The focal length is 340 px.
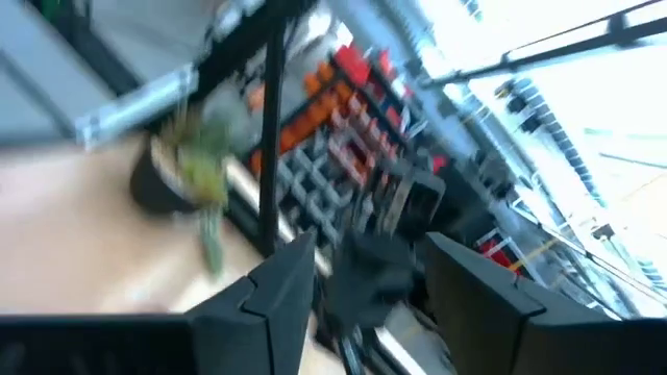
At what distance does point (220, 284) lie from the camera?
0.379 metres

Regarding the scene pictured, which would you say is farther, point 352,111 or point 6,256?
point 352,111

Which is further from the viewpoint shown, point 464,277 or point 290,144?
point 290,144

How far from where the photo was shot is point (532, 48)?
240.4 centimetres

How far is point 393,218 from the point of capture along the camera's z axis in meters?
0.261

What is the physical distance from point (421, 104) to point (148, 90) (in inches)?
169.86

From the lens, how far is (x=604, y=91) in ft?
9.667

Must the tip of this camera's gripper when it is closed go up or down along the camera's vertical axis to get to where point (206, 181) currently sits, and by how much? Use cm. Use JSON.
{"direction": "up", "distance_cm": 2.7}

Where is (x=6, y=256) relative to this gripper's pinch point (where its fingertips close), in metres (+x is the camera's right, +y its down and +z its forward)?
(-0.226, 0.026, 0.111)

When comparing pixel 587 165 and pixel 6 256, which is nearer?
pixel 6 256

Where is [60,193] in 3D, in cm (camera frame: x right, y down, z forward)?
(-23.4, 0.3, 28.5)

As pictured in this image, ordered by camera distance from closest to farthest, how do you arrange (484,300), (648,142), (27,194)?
1. (484,300)
2. (27,194)
3. (648,142)

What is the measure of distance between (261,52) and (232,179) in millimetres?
205

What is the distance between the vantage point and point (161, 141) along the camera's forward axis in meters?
0.351

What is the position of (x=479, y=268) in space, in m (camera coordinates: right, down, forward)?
(0.033, 0.018, 0.078)

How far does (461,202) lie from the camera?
0.999 ft

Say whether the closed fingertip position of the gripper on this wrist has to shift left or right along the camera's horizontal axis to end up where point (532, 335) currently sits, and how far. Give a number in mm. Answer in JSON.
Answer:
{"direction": "right", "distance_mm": 22}

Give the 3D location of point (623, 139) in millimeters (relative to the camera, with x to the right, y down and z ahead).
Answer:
(2745, -481, 3177)

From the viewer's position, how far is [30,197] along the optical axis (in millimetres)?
261

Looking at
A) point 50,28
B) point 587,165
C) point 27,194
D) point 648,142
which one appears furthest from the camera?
point 587,165

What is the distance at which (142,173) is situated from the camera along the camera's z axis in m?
0.331

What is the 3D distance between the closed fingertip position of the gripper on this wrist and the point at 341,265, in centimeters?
13.0

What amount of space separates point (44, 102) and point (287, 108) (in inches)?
80.73

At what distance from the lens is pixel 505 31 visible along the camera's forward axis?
115.17 inches

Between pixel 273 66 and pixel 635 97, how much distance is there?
139.46 inches

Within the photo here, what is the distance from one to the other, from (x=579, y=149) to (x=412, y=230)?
4203mm

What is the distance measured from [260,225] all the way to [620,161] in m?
4.127
